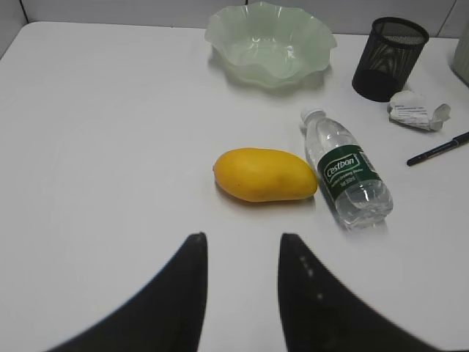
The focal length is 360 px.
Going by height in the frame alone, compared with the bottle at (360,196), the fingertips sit lower.
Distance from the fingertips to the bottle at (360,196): 30.4 centimetres.
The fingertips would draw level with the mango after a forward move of 26.4 centimetres.
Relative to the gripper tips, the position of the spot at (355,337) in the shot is lower.
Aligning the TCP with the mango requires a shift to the right.
